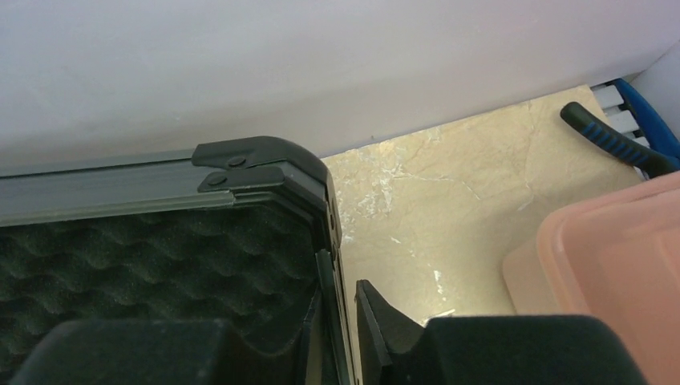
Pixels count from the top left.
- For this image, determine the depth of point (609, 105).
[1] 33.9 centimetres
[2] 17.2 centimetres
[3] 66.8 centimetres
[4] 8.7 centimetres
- [1] 33.9 centimetres
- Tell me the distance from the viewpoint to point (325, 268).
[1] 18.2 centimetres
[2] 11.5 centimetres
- [2] 11.5 centimetres
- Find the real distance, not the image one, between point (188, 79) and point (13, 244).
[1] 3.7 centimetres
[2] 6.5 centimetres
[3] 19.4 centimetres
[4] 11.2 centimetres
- [4] 11.2 centimetres
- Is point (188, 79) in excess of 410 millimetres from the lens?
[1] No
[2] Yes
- [1] No
